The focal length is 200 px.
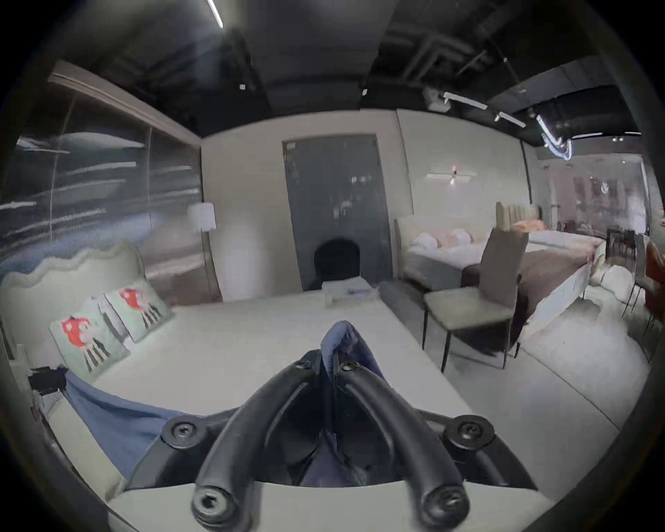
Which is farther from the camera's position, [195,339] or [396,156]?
[396,156]

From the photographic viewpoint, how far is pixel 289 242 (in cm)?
286.3

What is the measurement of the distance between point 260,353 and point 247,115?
11.374 ft

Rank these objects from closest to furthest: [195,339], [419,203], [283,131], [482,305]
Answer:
[195,339]
[482,305]
[283,131]
[419,203]

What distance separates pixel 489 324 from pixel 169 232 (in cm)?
303.4

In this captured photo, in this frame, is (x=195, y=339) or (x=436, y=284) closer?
(x=195, y=339)

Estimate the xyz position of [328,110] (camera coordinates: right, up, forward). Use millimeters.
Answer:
(-58, 2472, 2465)

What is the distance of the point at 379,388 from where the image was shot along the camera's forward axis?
6.9 centimetres

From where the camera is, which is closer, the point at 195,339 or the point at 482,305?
the point at 195,339

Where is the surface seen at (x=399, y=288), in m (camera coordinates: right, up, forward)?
(0.959, -0.306, 2.721)

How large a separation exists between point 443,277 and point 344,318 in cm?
139.6

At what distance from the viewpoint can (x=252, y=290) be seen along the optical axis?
9.645 feet

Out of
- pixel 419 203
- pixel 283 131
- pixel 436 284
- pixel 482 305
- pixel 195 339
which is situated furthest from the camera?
pixel 419 203

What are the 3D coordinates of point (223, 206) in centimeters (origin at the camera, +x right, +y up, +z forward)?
(-169.3, 93.7, 265.8)

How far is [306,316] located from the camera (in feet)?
3.291

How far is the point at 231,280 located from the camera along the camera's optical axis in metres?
2.880

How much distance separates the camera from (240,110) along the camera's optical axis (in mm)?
2354

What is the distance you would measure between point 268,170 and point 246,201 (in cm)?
57.1

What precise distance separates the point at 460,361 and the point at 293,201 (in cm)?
276.6

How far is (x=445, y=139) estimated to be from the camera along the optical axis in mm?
2656

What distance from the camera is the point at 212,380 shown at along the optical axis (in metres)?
0.529

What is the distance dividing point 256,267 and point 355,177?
203.6cm

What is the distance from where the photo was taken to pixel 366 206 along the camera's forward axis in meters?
2.856
